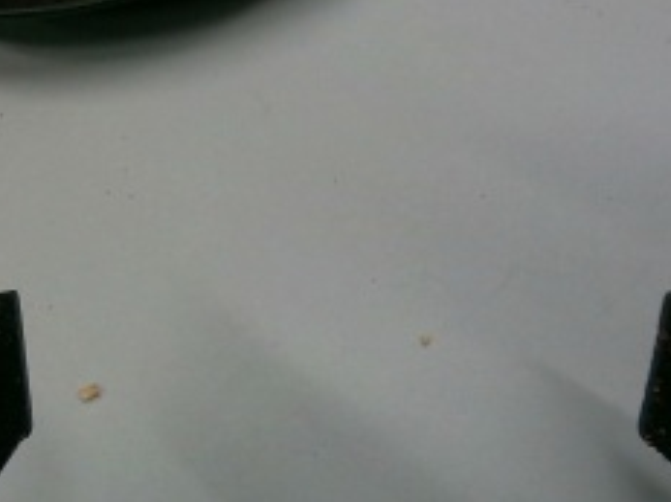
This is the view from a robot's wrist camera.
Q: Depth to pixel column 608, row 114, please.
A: 15.3 centimeters
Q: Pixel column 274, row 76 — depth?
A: 17.5 centimeters
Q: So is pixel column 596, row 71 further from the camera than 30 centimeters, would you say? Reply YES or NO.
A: NO
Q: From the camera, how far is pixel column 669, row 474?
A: 10.8 centimeters
